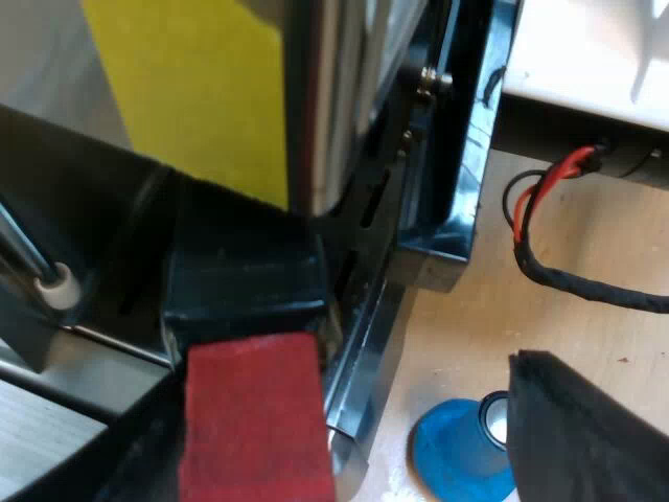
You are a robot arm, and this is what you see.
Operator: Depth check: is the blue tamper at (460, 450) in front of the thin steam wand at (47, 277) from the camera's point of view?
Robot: No.
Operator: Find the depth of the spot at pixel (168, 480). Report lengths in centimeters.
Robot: 9.6
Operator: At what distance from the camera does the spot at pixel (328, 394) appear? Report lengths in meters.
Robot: 0.255
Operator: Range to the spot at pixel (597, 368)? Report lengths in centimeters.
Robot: 33.5
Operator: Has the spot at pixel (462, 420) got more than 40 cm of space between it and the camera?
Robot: No.
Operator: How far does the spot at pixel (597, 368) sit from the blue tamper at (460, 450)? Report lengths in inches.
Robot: 4.3
